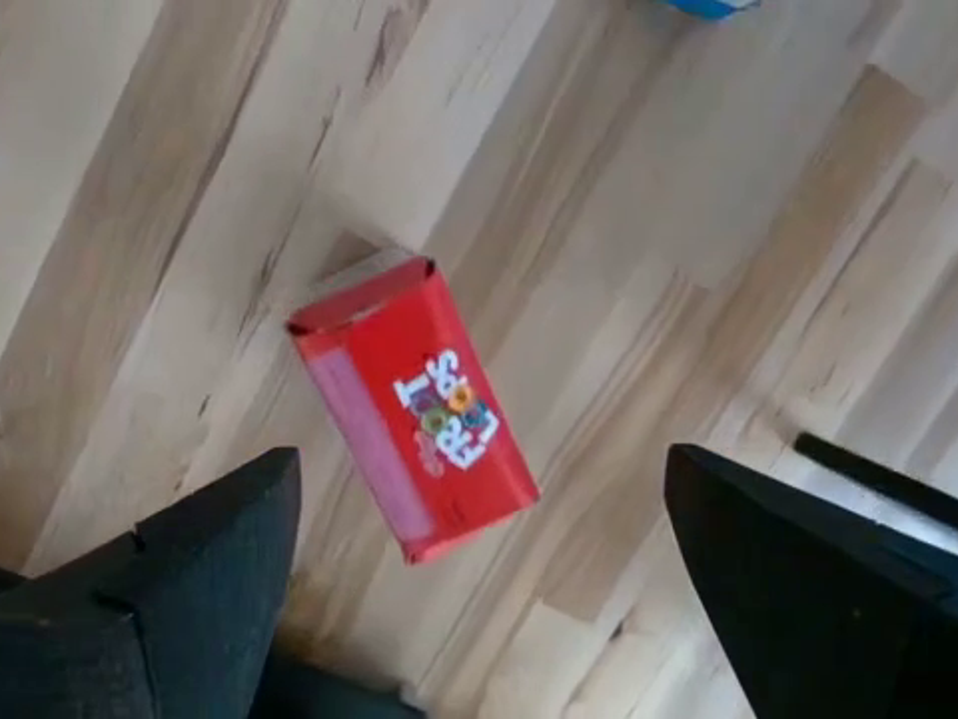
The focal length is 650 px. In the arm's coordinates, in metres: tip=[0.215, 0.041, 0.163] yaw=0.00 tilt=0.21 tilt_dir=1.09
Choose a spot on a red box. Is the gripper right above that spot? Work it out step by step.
Red box: pixel (380, 336)
Where the gripper would land: (451, 399)
Error right in the picture ≈ -0.017 m
Error up in the picture ≈ 0.016 m
Picture right, in the arm's axes = (cos(yaw), sin(yaw)) = (cos(0.00), sin(0.00)) = (1.000, 0.000)
Picture up, in the arm's axes = (-sin(yaw), cos(yaw)) = (0.000, 1.000)
Move = error right * picture right + error up * picture up = -0.017 * (1.000, 0.000) + 0.016 * (0.000, 1.000) = (-0.017, 0.016) m
Target = tip + move = (0.215, 0.041) + (-0.017, 0.016) = (0.198, 0.057) m
Distance to move = sqrt((-0.017)^2 + 0.016^2) = 0.023 m
Lined up (within 0.02 m)? 0.023 >= 0.02, so no
